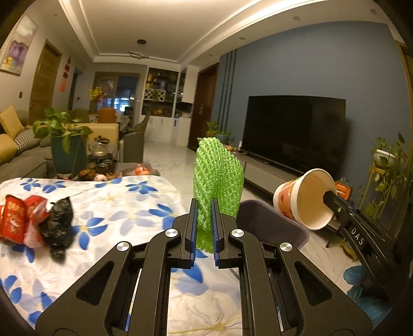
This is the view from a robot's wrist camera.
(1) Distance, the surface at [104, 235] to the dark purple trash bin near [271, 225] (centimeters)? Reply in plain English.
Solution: The surface at [104, 235] and the dark purple trash bin near [271, 225] are 43.0 centimeters apart.
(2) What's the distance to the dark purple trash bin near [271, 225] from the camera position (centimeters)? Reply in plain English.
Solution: Relative to the camera, the dark purple trash bin near [271, 225] sits at a depth of 41.6 centimeters.
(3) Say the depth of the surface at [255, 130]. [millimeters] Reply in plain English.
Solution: The surface at [255, 130] is at a depth of 2050 millimeters.
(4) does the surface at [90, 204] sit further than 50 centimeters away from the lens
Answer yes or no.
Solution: no
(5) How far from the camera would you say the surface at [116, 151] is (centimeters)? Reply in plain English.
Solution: The distance between the lens and the surface at [116, 151] is 169.9 centimeters.
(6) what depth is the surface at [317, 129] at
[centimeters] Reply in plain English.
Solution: The camera is separated from the surface at [317, 129] by 125.5 centimeters.
